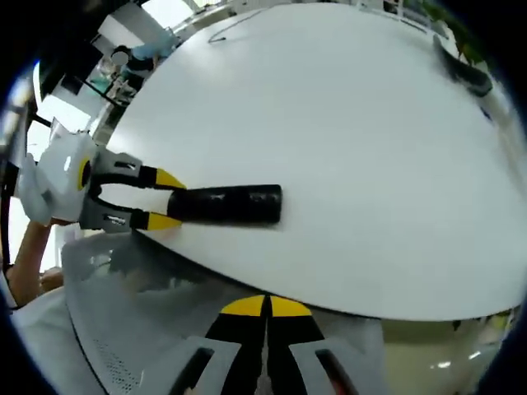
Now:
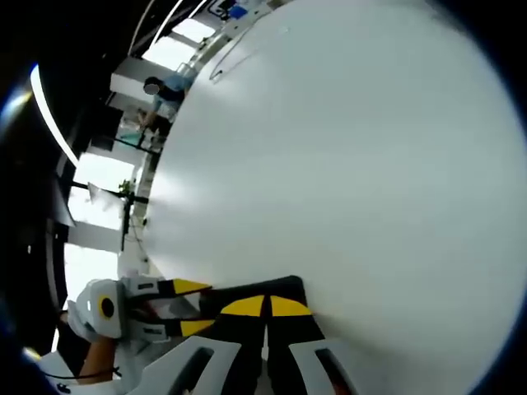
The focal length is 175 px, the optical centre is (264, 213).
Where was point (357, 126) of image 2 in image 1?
[341, 108]
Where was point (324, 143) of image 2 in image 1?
[314, 111]
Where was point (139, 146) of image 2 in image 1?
[104, 95]
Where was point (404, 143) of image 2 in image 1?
[371, 125]
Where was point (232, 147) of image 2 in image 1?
[228, 99]
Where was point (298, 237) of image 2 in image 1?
[285, 166]
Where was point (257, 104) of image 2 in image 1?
[260, 72]
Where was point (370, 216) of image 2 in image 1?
[342, 159]
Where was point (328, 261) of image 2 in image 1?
[310, 184]
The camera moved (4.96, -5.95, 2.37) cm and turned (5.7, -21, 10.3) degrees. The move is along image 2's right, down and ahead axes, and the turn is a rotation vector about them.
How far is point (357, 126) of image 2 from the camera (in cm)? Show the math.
In image 1: (341, 108)
Lens distortion: too large to triangulate
Depth by eye ~ 11.6 cm
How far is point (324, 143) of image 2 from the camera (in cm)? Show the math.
In image 1: (314, 111)
Lens distortion: too large to triangulate
Depth by eye ~ 13.7 cm
